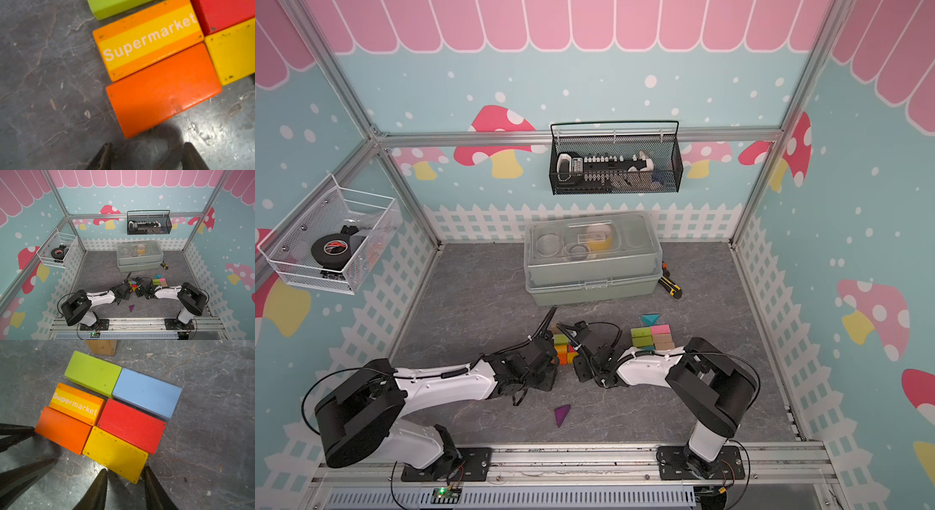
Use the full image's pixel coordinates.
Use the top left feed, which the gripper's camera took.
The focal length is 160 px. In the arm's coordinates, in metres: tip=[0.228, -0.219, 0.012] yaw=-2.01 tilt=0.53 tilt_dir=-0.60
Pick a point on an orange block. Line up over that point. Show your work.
Orange block: pixel (162, 88)
Going straight down, the gripper lands at: (145, 151)
Error right in the image ~ 0.009 m
Error up in the image ~ 0.038 m
Image right, in the arm's axes = (cos(yaw), sin(yaw)) = (cos(-2.01), sin(-2.01)) = (-0.425, -0.905)
Image up, in the arm's axes = (-sin(yaw), cos(yaw)) = (0.905, -0.425)
Move = error right * image right + error up * image up = 0.009 * (-0.425, -0.905) + 0.038 * (0.905, -0.425) = (0.031, -0.024) m
Goal = tip + move = (0.228, -0.219) + (0.031, -0.024) = (0.259, -0.243) m
Length of the move = sqrt(0.031**2 + (-0.024)**2) = 0.039 m
Lined up before moving (within 0.02 m)? 0.039 >= 0.02, so no
